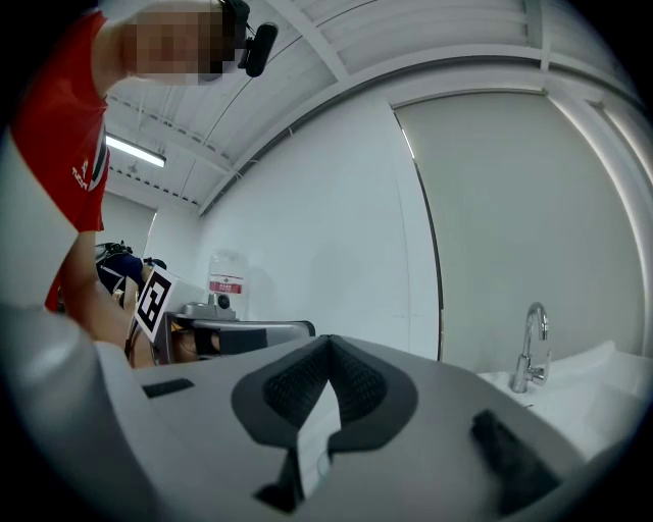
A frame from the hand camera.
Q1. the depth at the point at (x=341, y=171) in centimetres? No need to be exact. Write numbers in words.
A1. Eighty-one centimetres.

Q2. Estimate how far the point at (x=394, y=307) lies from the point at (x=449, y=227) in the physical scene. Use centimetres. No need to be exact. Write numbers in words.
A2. Forty-five centimetres.

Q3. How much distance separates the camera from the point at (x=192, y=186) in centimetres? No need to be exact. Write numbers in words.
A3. Two hundred twenty-nine centimetres.

